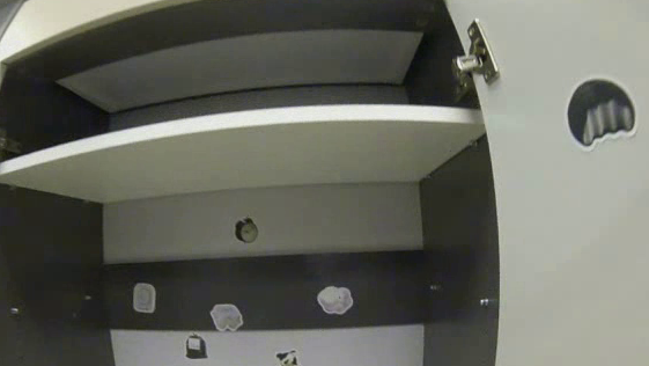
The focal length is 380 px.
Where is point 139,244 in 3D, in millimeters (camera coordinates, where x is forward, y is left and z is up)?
(478, 268, -90)

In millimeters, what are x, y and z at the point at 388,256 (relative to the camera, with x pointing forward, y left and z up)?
(485, -88, -110)

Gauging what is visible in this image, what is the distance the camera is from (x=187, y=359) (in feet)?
1.438

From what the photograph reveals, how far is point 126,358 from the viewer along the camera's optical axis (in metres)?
0.431

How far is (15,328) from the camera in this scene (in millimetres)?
261

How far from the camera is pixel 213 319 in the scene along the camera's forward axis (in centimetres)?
45.6

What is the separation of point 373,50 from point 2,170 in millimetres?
447

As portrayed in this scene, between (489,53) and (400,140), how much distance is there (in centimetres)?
13.0

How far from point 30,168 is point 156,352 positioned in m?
0.349

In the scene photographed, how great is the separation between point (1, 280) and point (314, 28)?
45.8 cm

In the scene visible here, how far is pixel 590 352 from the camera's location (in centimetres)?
12.9

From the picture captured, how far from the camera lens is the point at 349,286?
1.556 ft

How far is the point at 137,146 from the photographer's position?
11.58 inches

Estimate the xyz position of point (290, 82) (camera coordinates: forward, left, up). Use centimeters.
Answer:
(53.5, 4.5, 17.3)

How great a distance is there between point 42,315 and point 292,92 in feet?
1.600

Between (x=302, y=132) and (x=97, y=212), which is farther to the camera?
(x=97, y=212)

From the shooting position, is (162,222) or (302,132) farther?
(162,222)

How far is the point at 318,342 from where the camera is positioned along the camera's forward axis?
1.489 feet

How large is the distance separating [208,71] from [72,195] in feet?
0.856

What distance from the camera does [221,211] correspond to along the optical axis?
0.495m

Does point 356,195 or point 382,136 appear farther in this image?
point 356,195
